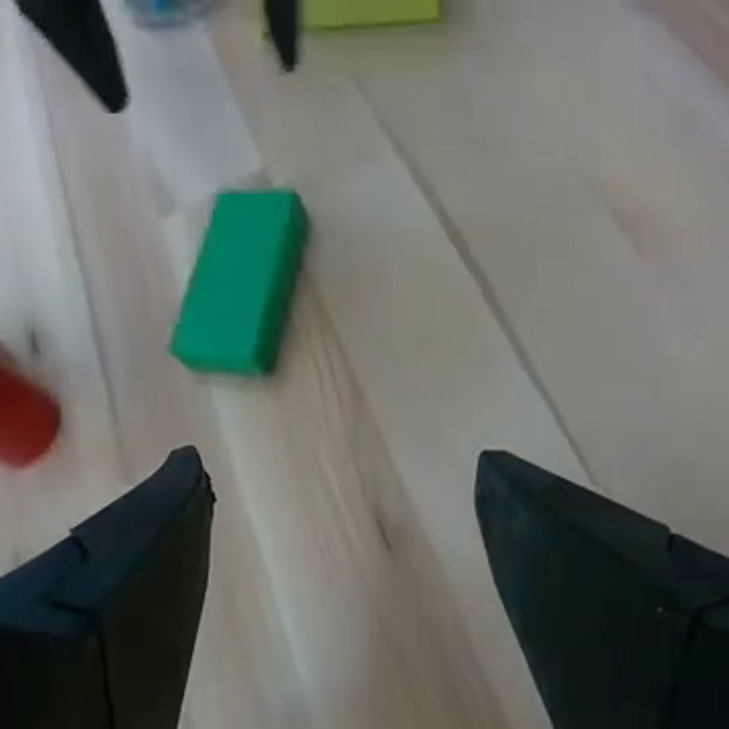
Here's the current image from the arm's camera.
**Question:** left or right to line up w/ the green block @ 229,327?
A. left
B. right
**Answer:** A

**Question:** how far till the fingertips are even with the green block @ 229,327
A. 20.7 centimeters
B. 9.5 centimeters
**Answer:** B

